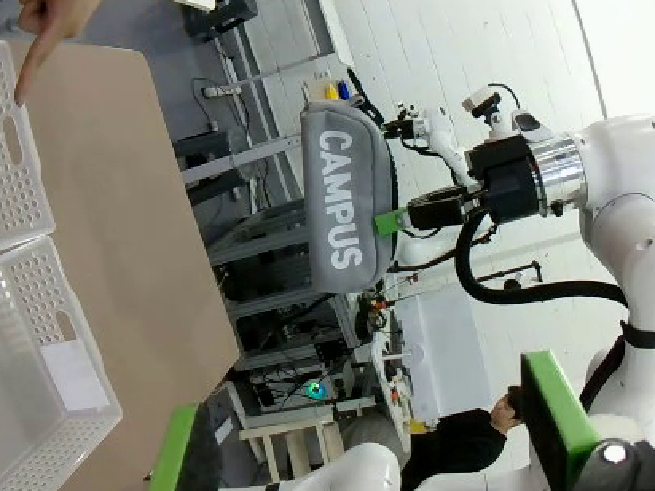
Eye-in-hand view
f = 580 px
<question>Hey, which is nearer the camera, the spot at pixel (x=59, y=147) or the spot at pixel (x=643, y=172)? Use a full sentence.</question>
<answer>Looking at the spot at pixel (x=59, y=147) and the spot at pixel (x=643, y=172), what sits nearer the lens is the spot at pixel (x=643, y=172).</answer>
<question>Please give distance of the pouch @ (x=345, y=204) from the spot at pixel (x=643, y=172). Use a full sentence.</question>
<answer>Going straight from the pouch @ (x=345, y=204) to the spot at pixel (x=643, y=172) covers 0.330 metres.</answer>
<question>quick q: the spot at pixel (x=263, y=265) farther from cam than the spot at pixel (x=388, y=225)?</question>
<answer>Yes</answer>
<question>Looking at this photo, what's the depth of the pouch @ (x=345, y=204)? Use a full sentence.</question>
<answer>Relative to the camera, the pouch @ (x=345, y=204) sits at a depth of 0.605 metres.</answer>
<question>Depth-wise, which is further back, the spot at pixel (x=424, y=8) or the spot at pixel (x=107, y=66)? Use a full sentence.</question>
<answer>When the spot at pixel (x=424, y=8) and the spot at pixel (x=107, y=66) are compared by camera distance, the farther is the spot at pixel (x=424, y=8).</answer>
